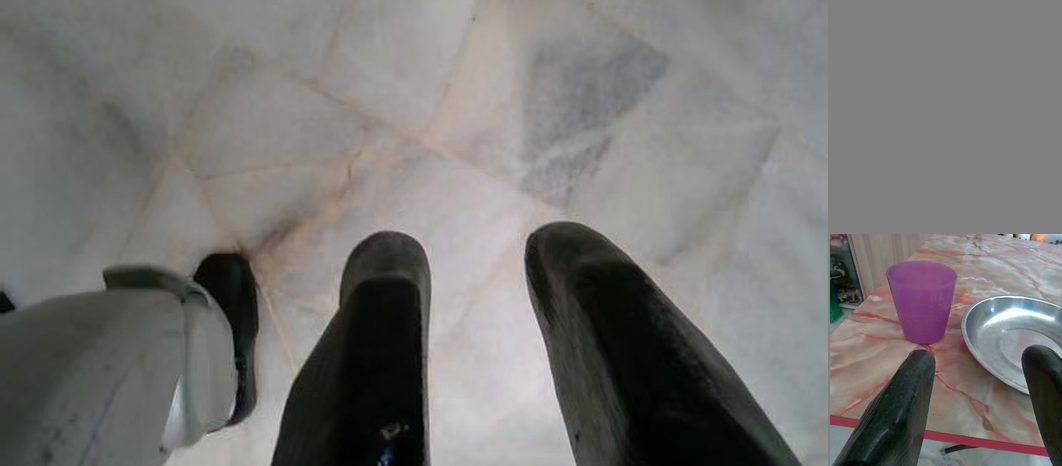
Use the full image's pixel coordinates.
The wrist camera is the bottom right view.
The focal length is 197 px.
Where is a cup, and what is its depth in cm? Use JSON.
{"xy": [921, 300], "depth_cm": 19.7}
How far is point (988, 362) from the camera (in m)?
0.225
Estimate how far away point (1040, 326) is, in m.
0.292
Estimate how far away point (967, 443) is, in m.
0.171
